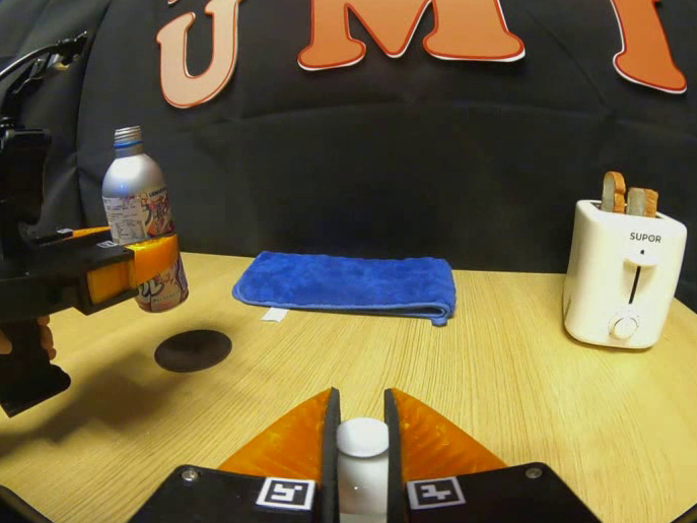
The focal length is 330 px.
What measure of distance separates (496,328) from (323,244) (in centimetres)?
35.0

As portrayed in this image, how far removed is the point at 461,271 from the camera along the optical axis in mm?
515

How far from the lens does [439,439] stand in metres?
0.098

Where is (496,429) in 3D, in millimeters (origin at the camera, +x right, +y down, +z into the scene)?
(109, 143, 193)

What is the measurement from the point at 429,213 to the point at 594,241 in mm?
275

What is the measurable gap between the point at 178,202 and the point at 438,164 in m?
0.577

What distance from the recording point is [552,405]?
20.0cm

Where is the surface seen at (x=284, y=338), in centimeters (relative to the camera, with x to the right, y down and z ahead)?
(-7.2, 9.8, 34.8)

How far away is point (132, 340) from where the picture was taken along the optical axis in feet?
1.089

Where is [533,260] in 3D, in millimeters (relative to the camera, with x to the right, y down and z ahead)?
(301, 0, 467)

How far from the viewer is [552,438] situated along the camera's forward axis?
6.55 inches

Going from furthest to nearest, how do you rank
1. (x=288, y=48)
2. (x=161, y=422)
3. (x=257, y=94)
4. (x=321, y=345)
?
(x=257, y=94)
(x=288, y=48)
(x=321, y=345)
(x=161, y=422)

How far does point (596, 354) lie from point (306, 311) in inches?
13.84

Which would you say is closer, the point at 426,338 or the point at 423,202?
the point at 426,338

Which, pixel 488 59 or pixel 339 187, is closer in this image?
pixel 488 59

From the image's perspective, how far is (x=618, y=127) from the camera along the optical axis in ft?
1.017

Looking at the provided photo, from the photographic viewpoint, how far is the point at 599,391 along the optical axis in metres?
0.196

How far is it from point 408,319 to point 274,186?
1.192 ft

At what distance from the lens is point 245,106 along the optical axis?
0.513 metres

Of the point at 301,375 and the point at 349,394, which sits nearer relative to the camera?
the point at 349,394

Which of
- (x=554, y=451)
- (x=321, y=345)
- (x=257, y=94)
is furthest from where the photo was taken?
(x=257, y=94)

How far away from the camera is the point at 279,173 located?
1.801ft

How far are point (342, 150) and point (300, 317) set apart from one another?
30.2 centimetres
